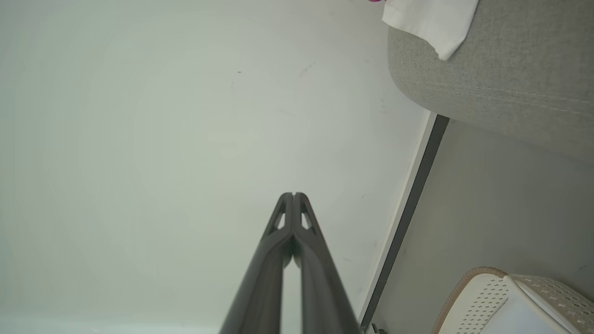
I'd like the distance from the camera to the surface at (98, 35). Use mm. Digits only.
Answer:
502
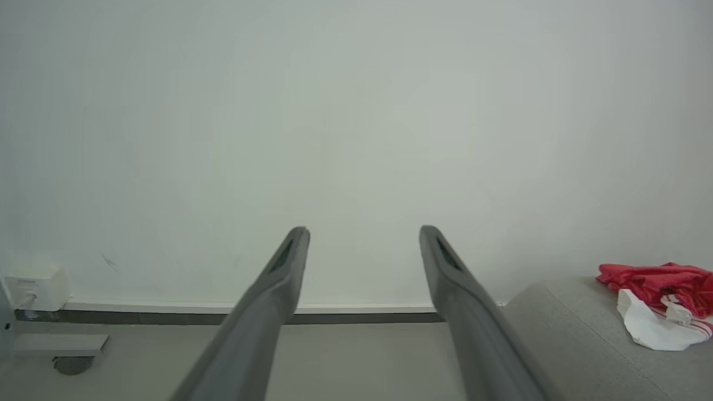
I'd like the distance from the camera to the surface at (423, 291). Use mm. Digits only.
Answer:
803
